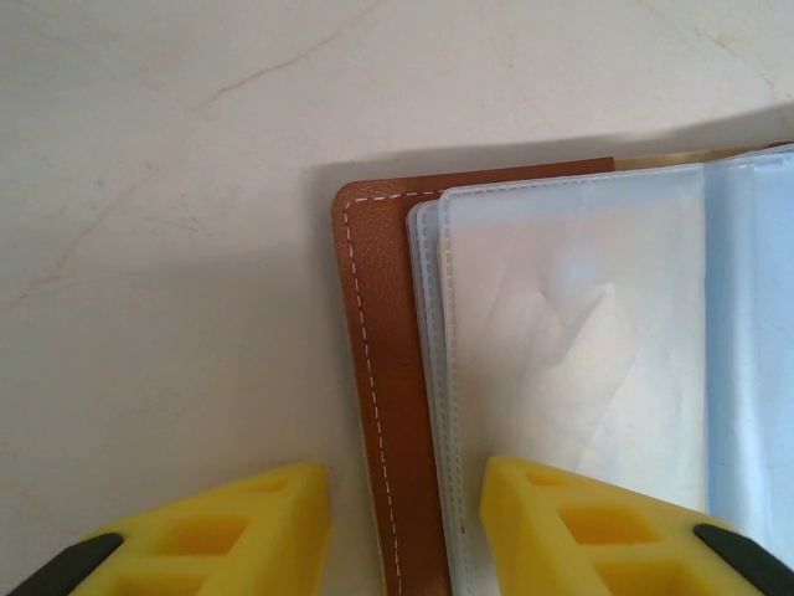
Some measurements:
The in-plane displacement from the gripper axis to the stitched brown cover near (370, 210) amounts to 0.007 m to the left and 0.048 m up.
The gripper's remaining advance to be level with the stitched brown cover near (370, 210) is 0.016 m.
